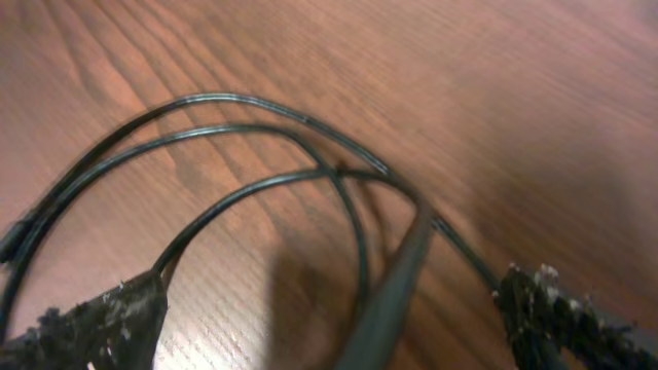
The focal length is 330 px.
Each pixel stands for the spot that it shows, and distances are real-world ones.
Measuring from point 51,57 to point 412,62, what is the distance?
21.5 centimetres

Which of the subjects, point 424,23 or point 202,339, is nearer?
point 202,339

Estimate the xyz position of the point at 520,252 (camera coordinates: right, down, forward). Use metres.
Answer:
(0.084, 0.030, 0.143)

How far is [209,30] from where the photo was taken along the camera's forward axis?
0.201 metres

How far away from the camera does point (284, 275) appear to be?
14.5 centimetres

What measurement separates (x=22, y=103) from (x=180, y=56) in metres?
0.092

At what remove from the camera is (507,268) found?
14.1cm

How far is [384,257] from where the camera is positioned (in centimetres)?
14.6

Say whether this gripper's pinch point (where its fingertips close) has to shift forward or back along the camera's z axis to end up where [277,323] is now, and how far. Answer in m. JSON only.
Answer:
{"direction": "forward", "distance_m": 0.043}

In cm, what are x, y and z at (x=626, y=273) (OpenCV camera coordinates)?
(12.5, 3.8, 13.7)

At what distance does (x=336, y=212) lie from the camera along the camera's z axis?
0.154m

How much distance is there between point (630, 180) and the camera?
152 millimetres

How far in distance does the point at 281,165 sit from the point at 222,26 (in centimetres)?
10.3

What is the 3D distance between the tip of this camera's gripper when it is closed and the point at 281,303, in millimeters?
52

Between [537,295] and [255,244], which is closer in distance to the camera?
[537,295]

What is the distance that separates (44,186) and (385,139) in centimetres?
17.4

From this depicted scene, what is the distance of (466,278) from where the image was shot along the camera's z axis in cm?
14.0

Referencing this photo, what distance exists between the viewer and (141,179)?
166mm

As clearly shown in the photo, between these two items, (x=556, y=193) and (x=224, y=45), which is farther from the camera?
(x=224, y=45)

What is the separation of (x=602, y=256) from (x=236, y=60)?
8.02 inches

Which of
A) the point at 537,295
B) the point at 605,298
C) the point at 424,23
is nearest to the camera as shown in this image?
the point at 537,295

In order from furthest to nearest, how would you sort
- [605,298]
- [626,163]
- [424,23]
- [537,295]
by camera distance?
[424,23] → [626,163] → [605,298] → [537,295]

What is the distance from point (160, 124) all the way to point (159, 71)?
0.121 feet

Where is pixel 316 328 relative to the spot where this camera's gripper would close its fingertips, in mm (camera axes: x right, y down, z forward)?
(-4, 25, 42)

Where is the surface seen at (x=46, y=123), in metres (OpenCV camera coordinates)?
(-0.154, -0.033, 0.182)

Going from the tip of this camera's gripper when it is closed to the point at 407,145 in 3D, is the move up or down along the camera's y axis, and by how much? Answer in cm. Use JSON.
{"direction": "up", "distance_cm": 5.4}

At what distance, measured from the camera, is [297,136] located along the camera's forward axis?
170 millimetres
